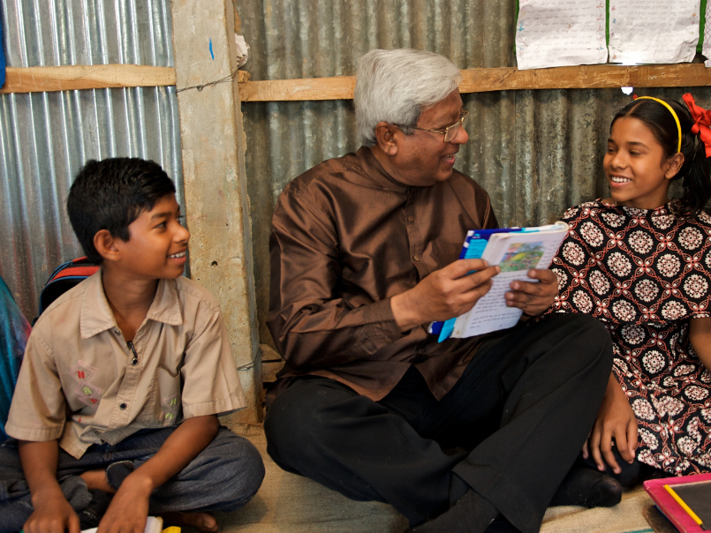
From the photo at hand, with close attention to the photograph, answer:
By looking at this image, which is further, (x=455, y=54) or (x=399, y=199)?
(x=455, y=54)

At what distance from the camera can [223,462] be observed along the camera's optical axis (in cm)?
226

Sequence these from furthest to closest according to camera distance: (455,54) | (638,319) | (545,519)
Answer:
(455,54) → (638,319) → (545,519)

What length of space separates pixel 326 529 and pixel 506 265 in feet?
3.40

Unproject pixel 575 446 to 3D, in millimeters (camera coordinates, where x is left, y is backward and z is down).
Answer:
(-669, -2103, 547)

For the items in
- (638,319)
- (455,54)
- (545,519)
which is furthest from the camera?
(455,54)

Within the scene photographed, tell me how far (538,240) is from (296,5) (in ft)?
5.46

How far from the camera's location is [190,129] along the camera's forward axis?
2961mm

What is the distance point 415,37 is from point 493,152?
2.04 ft

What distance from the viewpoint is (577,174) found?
3244 mm

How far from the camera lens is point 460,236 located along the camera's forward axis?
2.59 metres

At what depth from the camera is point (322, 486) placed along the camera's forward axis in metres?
2.59

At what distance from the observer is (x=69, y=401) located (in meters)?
2.29

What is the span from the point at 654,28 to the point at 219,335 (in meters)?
2.31

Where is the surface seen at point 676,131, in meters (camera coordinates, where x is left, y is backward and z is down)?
(-1.19, -2.51, -0.50)

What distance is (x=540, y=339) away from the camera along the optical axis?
230 centimetres

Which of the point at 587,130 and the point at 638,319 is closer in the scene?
the point at 638,319

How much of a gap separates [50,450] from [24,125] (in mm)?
1477

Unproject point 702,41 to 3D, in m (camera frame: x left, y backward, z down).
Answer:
(-1.58, -3.08, -1.03)

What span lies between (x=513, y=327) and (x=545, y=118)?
119 cm

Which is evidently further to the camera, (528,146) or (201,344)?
(528,146)

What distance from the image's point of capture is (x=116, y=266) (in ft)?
7.37

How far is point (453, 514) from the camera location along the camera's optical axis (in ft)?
6.43
